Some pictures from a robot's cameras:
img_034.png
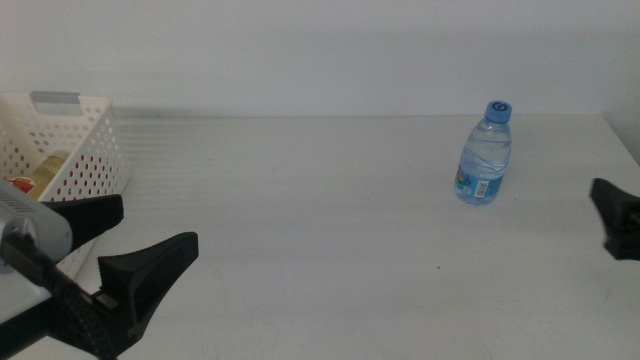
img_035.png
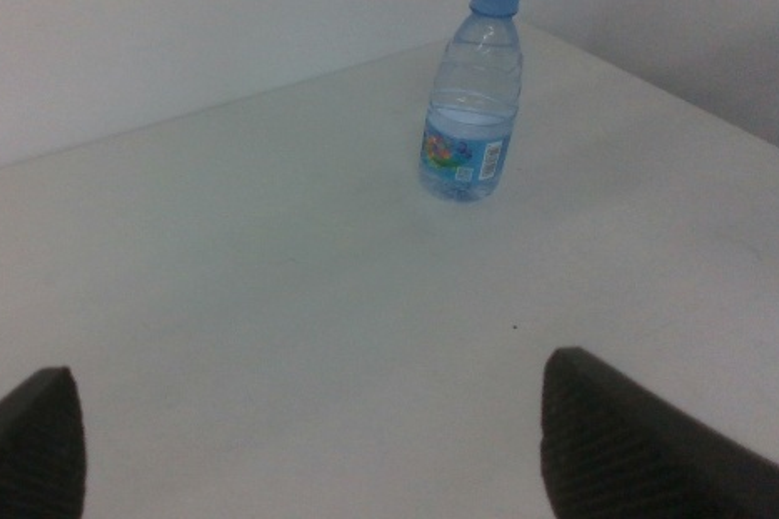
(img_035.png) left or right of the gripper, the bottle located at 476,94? right
